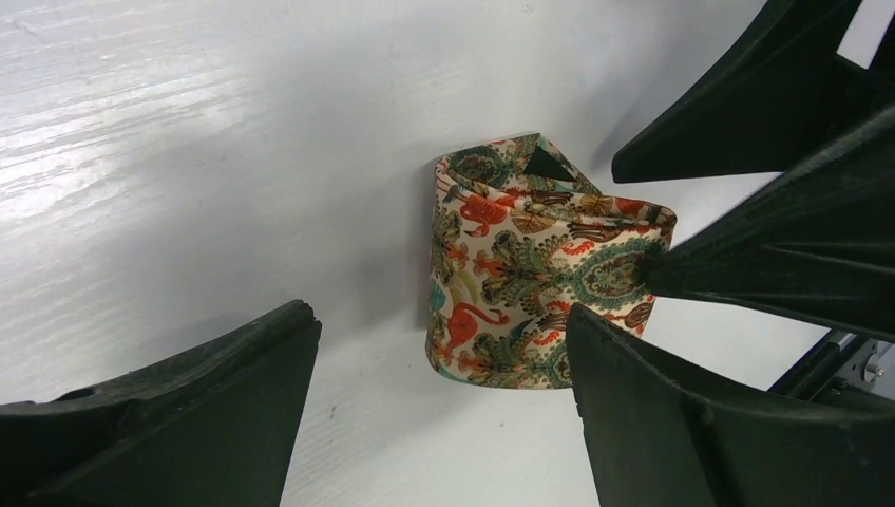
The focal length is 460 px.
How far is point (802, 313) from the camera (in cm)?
14.5
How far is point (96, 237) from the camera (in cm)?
13.8
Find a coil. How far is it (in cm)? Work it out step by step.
Location: (528, 264)
Endpoints: (431, 257), (638, 266)
Apparent size = √((638 − 431)² + (266 − 257)²) = 207 px
True size ≈ 7.3 cm
Distance = focal length × true size ÷ apparent size = 460 × 7.3 ÷ 207 = 16.2 cm
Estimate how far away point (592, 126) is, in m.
0.228
